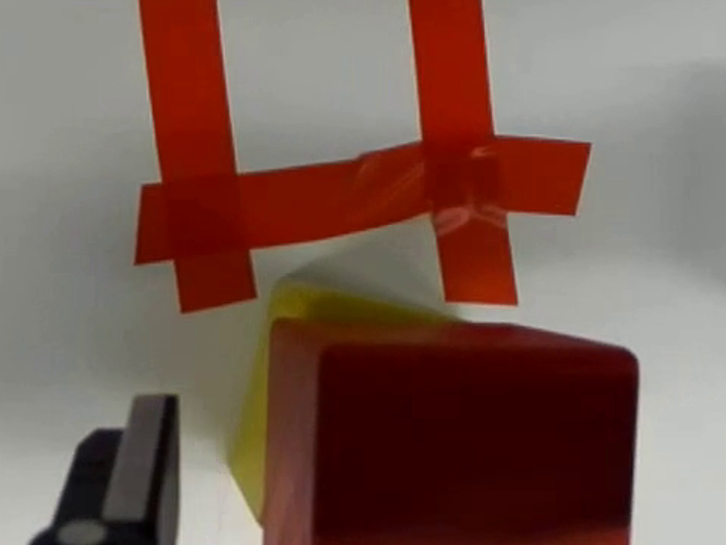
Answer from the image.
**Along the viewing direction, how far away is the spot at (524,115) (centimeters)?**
26 cm

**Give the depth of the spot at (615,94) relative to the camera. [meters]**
0.27 m

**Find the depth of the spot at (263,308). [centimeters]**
25 cm

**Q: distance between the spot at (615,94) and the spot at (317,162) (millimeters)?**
78 mm

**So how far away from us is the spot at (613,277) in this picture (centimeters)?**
27 cm

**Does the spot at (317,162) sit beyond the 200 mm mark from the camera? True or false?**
true

